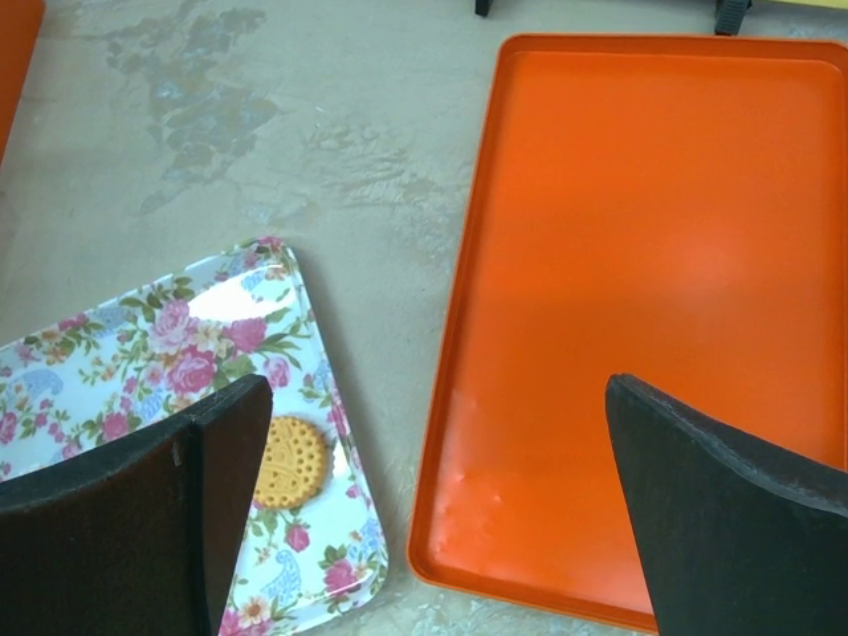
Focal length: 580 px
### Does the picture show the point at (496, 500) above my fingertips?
no

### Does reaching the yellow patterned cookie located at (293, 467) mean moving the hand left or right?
left

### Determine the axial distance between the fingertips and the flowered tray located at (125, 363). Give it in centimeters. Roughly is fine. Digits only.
12

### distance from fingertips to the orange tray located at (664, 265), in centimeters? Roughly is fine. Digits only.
21

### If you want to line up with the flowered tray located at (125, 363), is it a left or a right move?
left

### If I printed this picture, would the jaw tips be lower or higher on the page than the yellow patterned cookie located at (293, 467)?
higher

